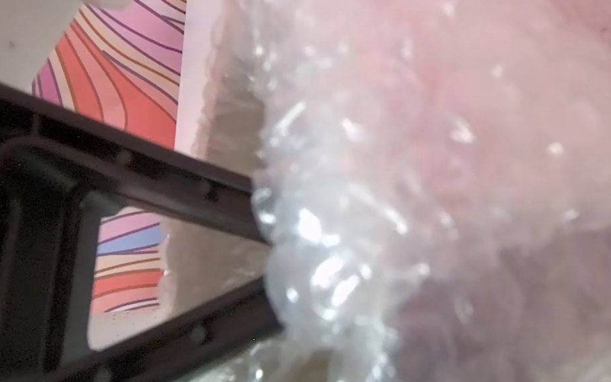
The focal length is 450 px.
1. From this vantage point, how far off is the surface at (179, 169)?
It's roughly 10.2 cm from the lens.
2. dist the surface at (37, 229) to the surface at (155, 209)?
About 2.1 cm, straight-line.
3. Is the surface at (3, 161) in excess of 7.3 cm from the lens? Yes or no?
Yes
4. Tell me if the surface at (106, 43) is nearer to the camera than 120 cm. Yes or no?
Yes
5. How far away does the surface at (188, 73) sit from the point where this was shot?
It's about 58.1 cm away.
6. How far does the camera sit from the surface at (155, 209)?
10.5 cm, roughly.
